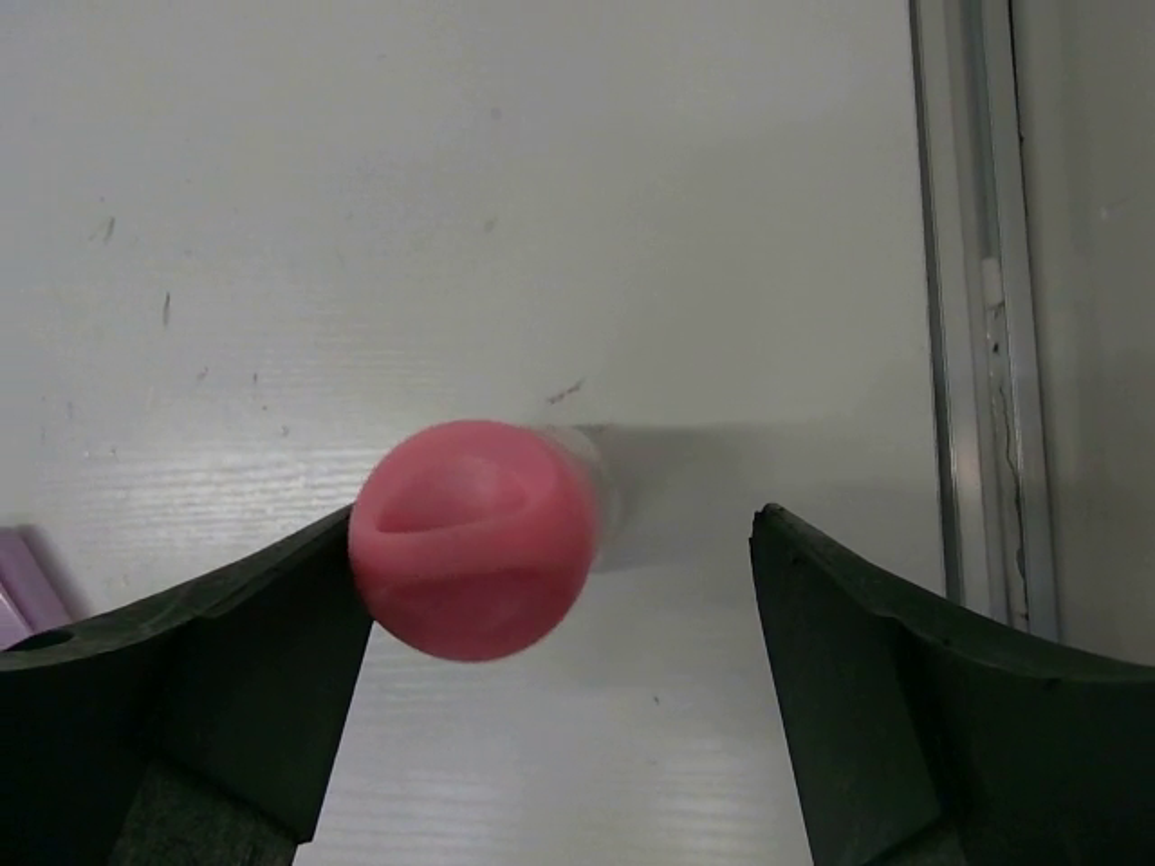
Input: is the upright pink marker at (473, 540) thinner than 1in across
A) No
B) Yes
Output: A) No
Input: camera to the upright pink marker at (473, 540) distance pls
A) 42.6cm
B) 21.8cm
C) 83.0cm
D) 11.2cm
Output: D) 11.2cm
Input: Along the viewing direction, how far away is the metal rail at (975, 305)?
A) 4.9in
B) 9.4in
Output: B) 9.4in
